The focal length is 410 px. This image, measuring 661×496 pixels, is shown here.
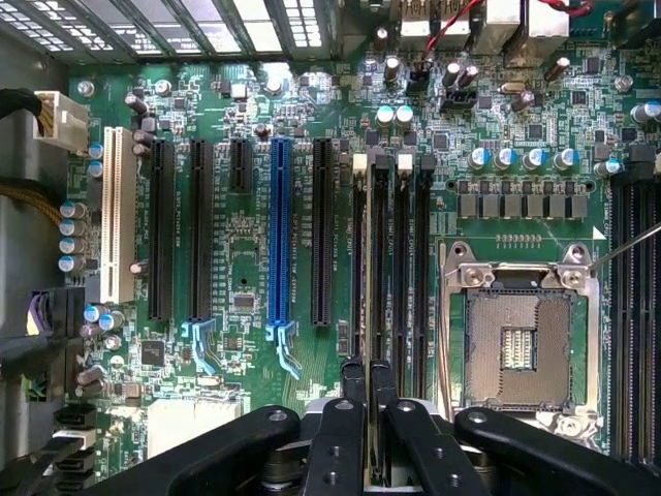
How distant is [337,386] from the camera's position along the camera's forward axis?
20.0cm

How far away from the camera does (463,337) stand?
7.72 inches

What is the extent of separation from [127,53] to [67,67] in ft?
0.127

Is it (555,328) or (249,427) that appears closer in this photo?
(249,427)

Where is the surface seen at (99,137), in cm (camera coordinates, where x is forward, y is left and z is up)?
(20.9, 11.9, 5.9)

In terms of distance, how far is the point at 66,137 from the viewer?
0.195m

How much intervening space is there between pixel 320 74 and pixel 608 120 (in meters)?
0.142

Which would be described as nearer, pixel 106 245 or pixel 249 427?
pixel 249 427

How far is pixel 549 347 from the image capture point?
0.193 metres

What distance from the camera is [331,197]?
198mm

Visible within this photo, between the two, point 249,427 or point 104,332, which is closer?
point 249,427

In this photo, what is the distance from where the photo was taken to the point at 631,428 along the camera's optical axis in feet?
0.623

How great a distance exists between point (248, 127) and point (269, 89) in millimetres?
22

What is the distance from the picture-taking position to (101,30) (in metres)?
0.181

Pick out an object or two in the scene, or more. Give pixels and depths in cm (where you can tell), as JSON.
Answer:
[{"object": "ram", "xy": [369, 269]}, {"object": "open processor socket", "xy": [515, 346], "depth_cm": 19.4}]

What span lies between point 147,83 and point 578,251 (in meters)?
0.232

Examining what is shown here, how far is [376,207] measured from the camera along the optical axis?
198 mm

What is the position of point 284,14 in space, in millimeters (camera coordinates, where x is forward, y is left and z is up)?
(166, 19, 98)
